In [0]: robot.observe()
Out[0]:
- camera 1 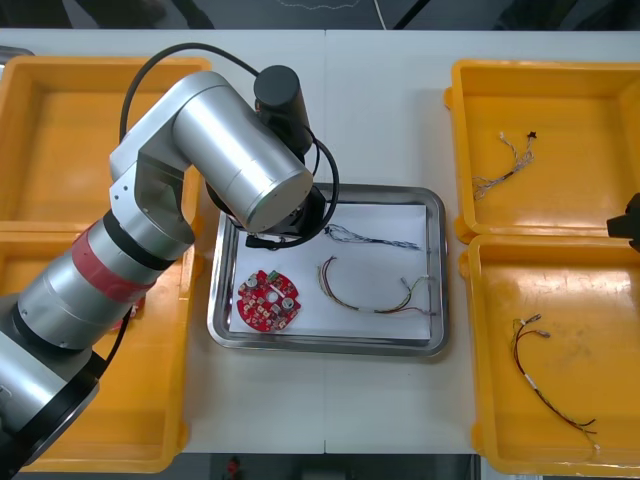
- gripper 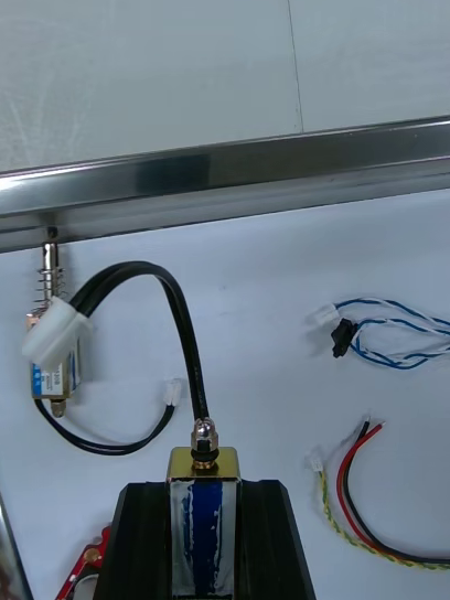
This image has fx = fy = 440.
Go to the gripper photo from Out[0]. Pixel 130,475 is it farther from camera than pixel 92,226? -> Yes.
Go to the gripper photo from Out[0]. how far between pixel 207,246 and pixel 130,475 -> 9.8 centimetres.
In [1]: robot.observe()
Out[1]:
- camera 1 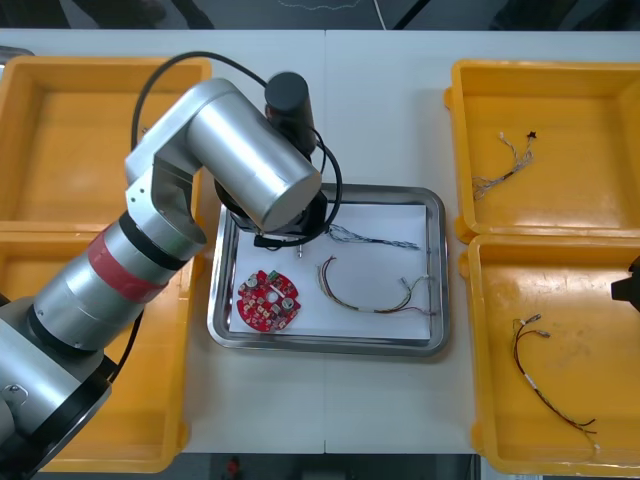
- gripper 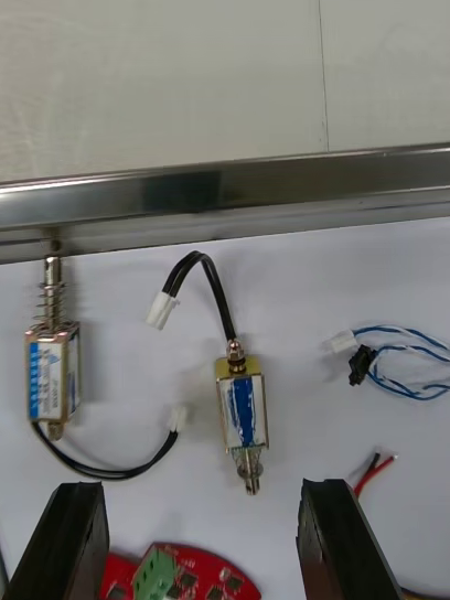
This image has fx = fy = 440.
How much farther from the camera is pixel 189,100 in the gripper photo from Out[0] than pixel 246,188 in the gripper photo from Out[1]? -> 3.1 centimetres.
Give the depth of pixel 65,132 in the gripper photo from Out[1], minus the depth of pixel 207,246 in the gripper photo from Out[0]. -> -2.5 centimetres.
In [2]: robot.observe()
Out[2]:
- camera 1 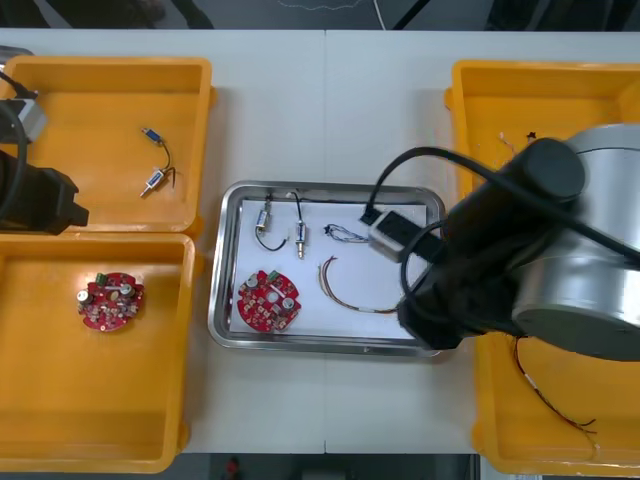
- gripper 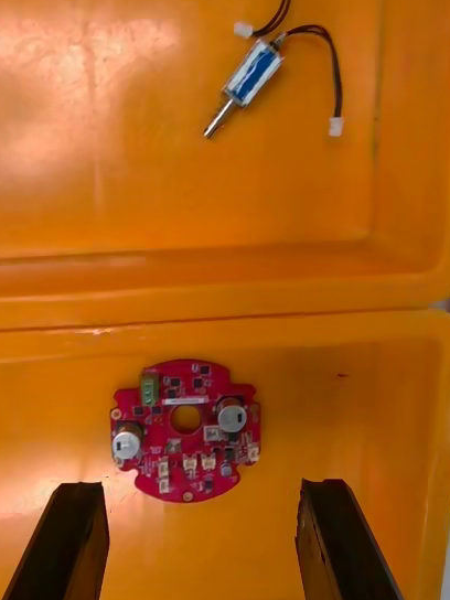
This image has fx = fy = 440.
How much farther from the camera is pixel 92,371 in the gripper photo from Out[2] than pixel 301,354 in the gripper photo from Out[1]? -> 10.0 centimetres.
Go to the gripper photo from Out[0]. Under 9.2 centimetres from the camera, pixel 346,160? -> No.
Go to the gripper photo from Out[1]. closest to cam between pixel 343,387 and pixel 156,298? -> Pixel 156,298.
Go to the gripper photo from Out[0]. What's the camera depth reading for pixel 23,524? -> 17.4 centimetres.
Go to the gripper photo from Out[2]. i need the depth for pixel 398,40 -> 21.6 centimetres.
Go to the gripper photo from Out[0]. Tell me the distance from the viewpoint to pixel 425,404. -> 18.3 centimetres.
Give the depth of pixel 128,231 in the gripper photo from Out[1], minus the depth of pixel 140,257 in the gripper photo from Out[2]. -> -11.1 centimetres.
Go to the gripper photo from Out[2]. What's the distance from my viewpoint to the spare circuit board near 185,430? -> 26.9 centimetres.
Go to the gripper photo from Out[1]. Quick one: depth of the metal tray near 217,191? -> 11.2 centimetres.
